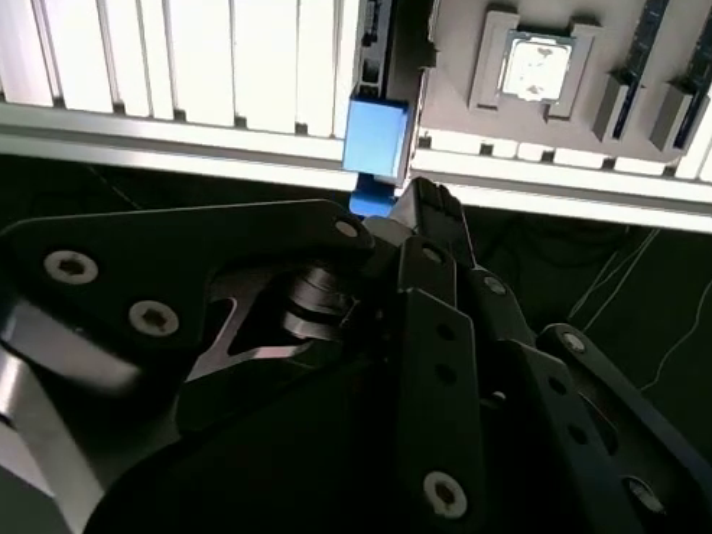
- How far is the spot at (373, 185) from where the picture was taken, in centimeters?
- 21.2 cm
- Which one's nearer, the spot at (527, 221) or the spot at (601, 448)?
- The spot at (601, 448)
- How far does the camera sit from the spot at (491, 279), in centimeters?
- 12.8 cm
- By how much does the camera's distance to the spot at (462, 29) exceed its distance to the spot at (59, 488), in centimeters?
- 24.2 cm
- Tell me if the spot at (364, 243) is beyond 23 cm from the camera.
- No
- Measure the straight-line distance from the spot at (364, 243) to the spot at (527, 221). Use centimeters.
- 125.9 cm
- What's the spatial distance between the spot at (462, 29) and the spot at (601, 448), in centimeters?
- 28.3 cm
